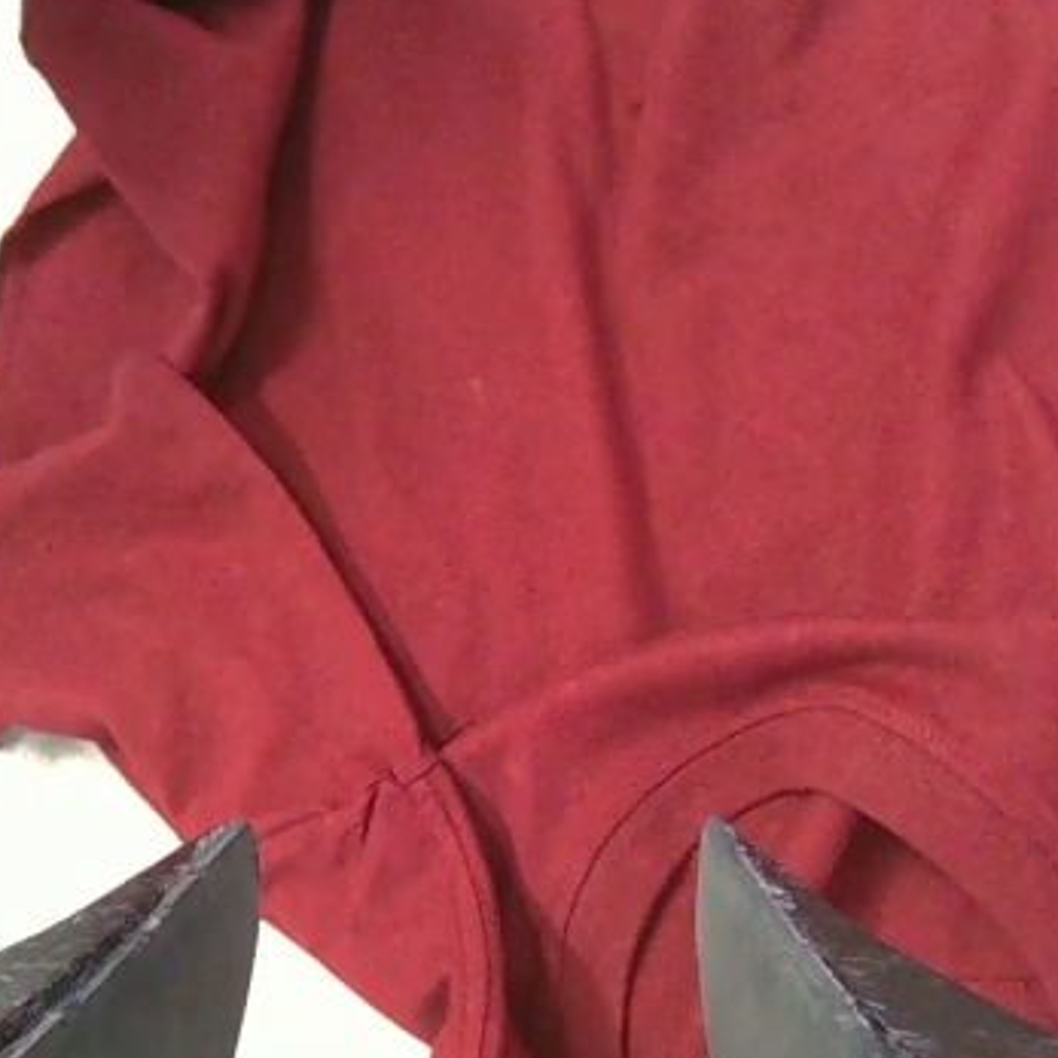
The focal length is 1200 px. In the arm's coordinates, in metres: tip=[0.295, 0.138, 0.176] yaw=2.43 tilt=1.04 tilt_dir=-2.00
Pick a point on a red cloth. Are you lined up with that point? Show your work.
Red cloth: at (562, 425)
Spot straight below the gripper: (786, 842)
Error right in the picture ~ -0.058 m
Error up in the picture ~ 0.113 m
Picture right, in the arm's axes = (cos(yaw), sin(yaw)) = (cos(2.43), sin(2.43)) = (-0.757, 0.653)
Picture up, in the arm's axes = (-sin(yaw), cos(yaw)) = (-0.653, -0.757)
Move = error right * picture right + error up * picture up = -0.058 * (-0.757, 0.653) + 0.113 * (-0.653, -0.757) = (-0.030, -0.123) m
Goal = tip + move = (0.295, 0.138) + (-0.030, -0.123) = (0.265, 0.015) m
Length of the move = sqrt((-0.030)**2 + (-0.123)**2) = 0.127 m
Lined up (within 0.02 m)? 0.127 >= 0.02, so no
